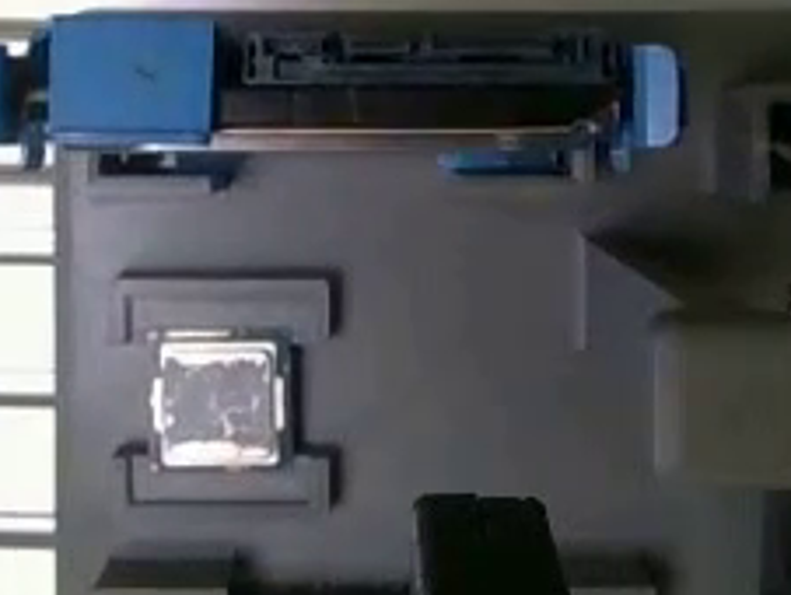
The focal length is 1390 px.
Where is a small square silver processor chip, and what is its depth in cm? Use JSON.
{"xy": [222, 386], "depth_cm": 35.8}
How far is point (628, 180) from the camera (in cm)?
37.2
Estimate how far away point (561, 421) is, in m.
0.37
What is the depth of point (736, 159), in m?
0.35
